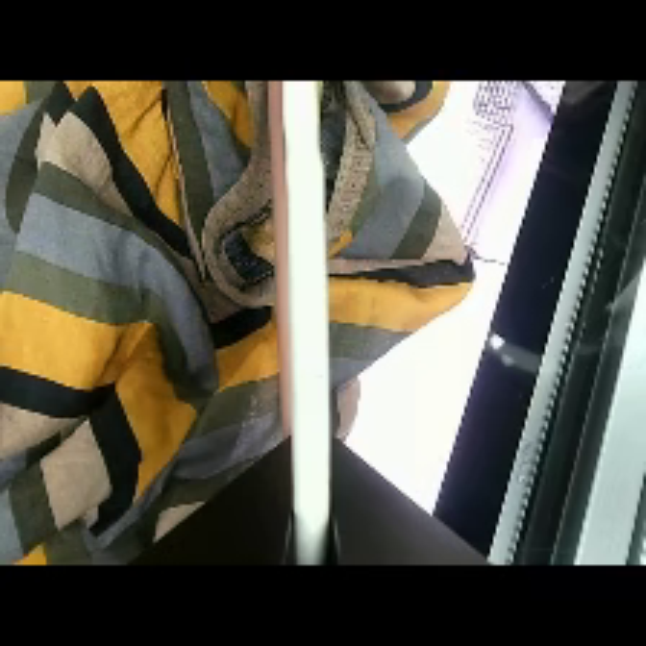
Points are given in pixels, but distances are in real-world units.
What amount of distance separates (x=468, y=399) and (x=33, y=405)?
8.50 inches

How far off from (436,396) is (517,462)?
0.182ft

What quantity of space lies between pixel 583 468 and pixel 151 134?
275mm

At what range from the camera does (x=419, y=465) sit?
34.7 centimetres

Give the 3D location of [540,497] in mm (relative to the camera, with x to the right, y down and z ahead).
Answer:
(124, 85, 360)

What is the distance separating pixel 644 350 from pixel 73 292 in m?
0.308

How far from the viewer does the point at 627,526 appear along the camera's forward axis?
1.181 ft

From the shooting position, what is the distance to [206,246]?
0.284m

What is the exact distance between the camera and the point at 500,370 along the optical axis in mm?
373

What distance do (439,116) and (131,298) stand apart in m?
0.227

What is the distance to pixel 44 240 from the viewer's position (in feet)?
0.851

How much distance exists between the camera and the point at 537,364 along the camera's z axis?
1.241 feet

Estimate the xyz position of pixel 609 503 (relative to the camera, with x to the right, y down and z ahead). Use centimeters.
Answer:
(16.2, 8.8, 36.3)

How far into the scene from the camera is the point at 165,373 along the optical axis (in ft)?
0.936

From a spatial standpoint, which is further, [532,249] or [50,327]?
[532,249]

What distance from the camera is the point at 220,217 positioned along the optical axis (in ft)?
0.912

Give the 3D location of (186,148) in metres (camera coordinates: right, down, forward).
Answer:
(-0.048, -0.078, 0.291)

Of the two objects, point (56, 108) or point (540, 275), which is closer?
point (56, 108)

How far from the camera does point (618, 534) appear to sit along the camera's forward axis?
0.358m

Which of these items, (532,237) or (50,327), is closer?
(50,327)

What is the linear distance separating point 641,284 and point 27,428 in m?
0.334
